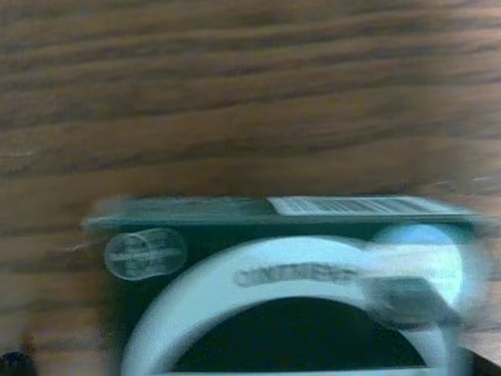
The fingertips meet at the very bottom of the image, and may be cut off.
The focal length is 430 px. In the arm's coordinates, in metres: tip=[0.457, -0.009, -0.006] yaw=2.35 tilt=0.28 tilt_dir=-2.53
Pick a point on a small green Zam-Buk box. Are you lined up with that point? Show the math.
Small green Zam-Buk box: at (296, 299)
Where the gripper would land: (224, 372)
Error right in the picture ≈ 0.010 m
Error up in the picture ≈ 0.026 m
Picture right, in the arm's axes = (cos(yaw), sin(yaw)) = (cos(2.35), sin(2.35)) = (-0.703, 0.711)
Picture up, in the arm's axes = (-sin(yaw), cos(yaw)) = (-0.711, -0.703)
Move = error right * picture right + error up * picture up = 0.010 * (-0.703, 0.711) + 0.026 * (-0.711, -0.703) = (-0.026, -0.011) m
New position = tip + move = (0.457, -0.009) + (-0.026, -0.011) = (0.431, -0.020) m
Distance to move = sqrt((-0.026)^2 + (-0.011)^2) = 0.028 m
Lined up (within 0.02 m)? 0.028 >= 0.02, so no
